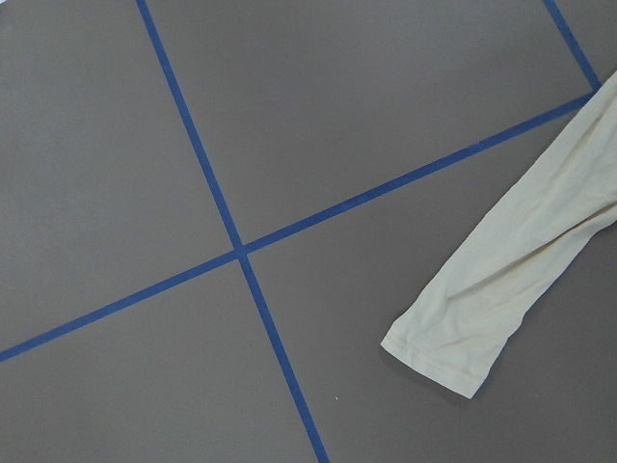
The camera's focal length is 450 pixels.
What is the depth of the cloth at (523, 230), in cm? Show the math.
Physical size ≈ 8.7 cm
Edge pixels: (494, 206), (567, 265)
Size in pixels = sqrt((567 - 494)^2 + (265 - 206)^2) = 94 px
Distance = focal length * physical size / size in pixels = 450 * 8.7 / 94 = 41.6 cm
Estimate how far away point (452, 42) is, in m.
0.47
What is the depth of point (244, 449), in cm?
44.2
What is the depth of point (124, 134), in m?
0.50
